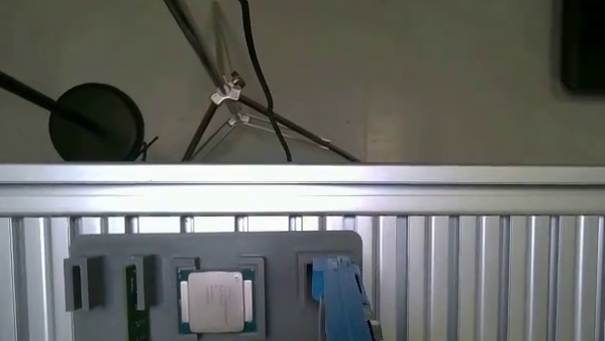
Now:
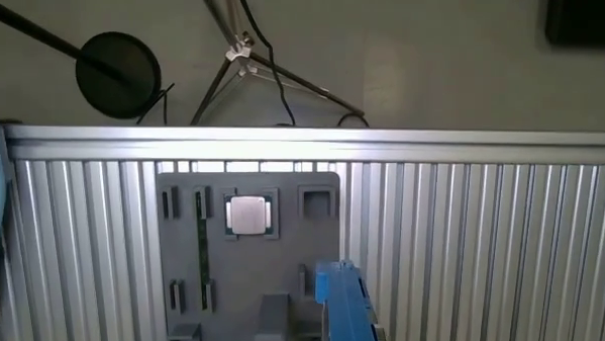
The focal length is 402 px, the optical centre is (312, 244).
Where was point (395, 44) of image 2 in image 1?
[401, 92]
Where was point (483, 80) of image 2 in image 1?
[498, 129]
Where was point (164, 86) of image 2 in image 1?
[146, 140]
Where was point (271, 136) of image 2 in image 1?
[254, 176]
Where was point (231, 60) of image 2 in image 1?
[218, 103]
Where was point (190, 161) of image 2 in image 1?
[127, 216]
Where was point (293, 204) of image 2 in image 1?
[289, 282]
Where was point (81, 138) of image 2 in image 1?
out of view
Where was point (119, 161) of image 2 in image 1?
[14, 217]
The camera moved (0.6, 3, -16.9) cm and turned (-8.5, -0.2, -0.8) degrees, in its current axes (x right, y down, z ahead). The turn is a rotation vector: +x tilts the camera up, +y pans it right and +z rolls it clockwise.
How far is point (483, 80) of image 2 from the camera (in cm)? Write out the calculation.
In image 1: (498, 129)
Lens distortion: small
Without the rotation = (498, 129) rotated by (8.5, 0.2, 0.8) degrees = (512, 64)
Shift in x = 512 − 483 = 29 px
Pixels from centre = 512 − 312 = 200 px
Depth = (focal length × move right − pixels from centre × move ahead) ÷ shift = (402 × 0.6 − 200 × (-16.9)) ÷ 29 = (241.2 − (-3380)) ÷ 29 = 3621.2 ÷ 29 = 124.9 cm
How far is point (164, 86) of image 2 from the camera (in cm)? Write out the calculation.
In image 1: (146, 140)
Lens distortion: small
Without the rotation = (146, 140) rotated by (8.5, 0.2, 0.8) degrees = (141, 71)
Shift in x = 141 − 164 = -23 px
Pixels from centre = 141 − 312 = -171 px
Depth = (focal length × move right − pixels from centre × move ahead) ÷ shift = (402 × 0.6 − (-171) × (-16.9)) ÷ (-23) = (241.2 − 2889.9) ÷ (-23) = -2648.7 ÷ (-23) = 115.2 cm
